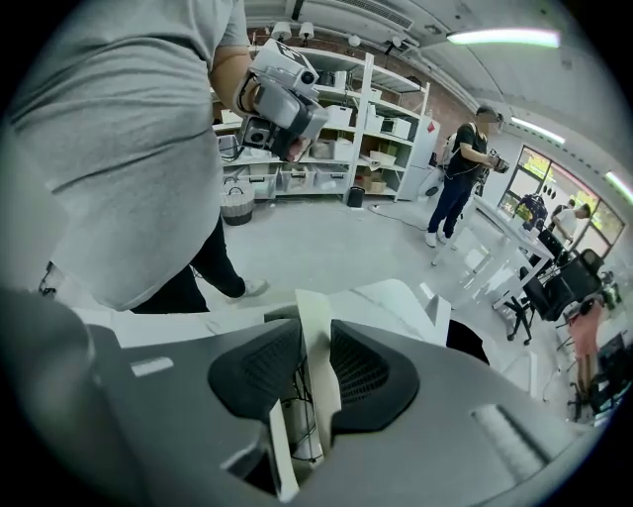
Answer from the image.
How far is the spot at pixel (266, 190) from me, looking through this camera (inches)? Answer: Looks like 64.3in.
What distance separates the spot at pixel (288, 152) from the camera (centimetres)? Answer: It's roughly 17.0cm from the lens.
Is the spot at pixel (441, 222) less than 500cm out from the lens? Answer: Yes
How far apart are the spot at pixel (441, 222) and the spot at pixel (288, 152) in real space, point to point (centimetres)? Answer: That's roughly 303.7cm.
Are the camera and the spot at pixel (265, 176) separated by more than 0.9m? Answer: Yes
